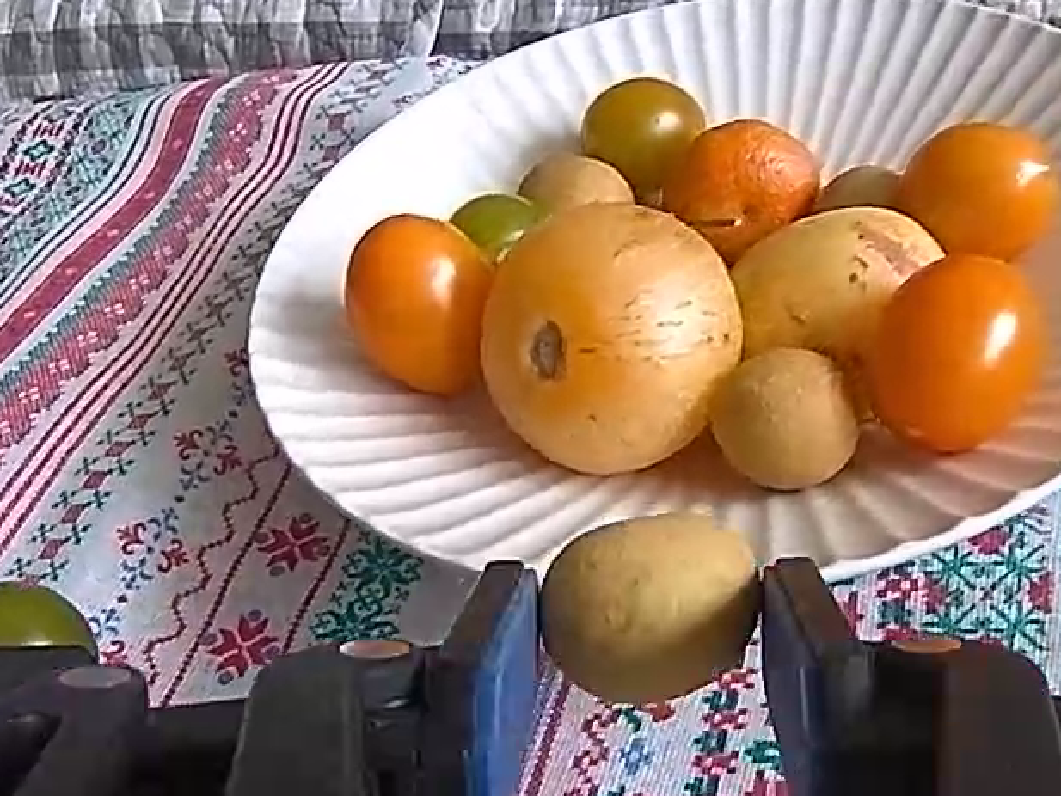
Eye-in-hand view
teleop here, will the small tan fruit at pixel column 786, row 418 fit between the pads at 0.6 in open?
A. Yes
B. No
B.
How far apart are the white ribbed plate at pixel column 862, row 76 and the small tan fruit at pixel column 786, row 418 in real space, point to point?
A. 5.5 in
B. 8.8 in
A.
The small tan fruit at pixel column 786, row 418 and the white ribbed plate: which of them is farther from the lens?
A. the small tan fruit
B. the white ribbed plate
B.
